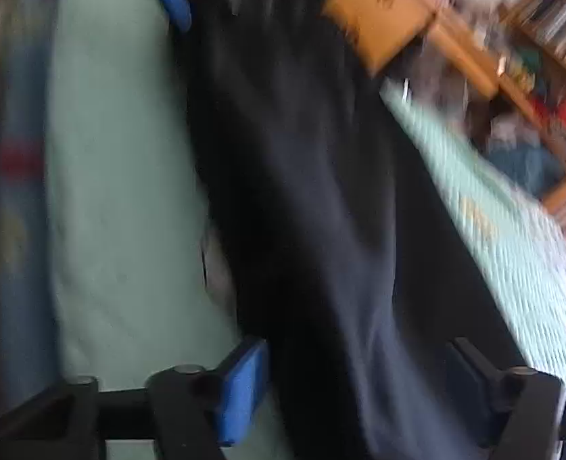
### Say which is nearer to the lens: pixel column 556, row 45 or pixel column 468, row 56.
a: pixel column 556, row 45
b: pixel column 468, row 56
b

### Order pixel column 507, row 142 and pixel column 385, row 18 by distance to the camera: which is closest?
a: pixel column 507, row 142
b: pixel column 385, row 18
b

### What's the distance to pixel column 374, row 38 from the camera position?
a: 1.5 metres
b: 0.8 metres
a

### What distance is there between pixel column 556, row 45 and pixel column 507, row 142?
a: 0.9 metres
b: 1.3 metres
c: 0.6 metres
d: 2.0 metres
c

